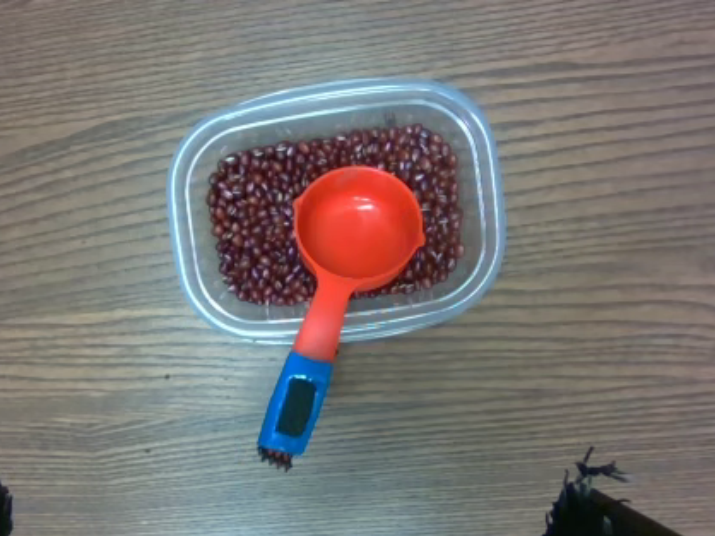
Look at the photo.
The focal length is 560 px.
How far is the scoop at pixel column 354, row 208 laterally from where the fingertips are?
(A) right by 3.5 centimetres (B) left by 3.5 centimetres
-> A
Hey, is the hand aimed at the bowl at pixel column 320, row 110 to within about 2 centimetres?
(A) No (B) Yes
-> A
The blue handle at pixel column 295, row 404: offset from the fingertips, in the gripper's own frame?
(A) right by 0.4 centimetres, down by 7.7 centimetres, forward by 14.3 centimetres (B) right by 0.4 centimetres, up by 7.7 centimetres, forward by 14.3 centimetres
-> A
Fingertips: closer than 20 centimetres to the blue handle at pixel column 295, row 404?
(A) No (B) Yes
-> B
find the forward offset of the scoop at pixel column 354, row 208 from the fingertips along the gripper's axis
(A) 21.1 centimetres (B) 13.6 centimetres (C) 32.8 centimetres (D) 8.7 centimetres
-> A
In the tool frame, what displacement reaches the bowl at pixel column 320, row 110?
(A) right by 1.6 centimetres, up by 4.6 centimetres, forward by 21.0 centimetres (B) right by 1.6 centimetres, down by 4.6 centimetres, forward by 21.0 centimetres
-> A
